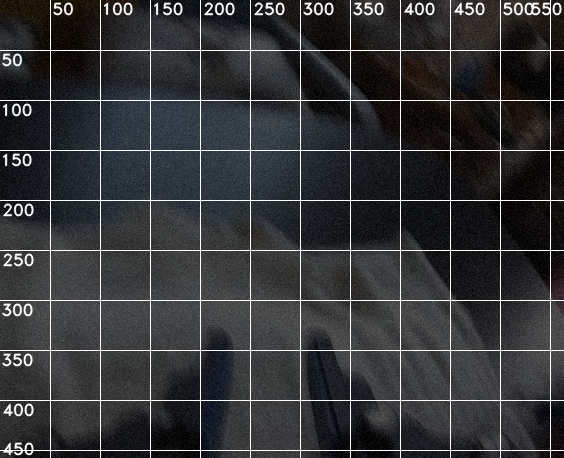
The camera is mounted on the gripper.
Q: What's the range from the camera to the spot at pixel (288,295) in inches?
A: 9.9
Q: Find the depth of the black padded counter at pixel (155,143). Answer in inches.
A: 13.1
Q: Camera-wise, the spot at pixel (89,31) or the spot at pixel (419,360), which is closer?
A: spot at pixel (419,360)
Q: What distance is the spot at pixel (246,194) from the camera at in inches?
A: 13.4
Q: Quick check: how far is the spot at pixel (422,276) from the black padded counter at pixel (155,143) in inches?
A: 11.2
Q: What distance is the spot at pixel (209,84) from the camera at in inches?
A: 27.6
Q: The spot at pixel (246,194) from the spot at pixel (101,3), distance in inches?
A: 27.3
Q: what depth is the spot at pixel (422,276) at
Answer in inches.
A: 13.8
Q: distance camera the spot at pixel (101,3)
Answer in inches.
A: 26.5
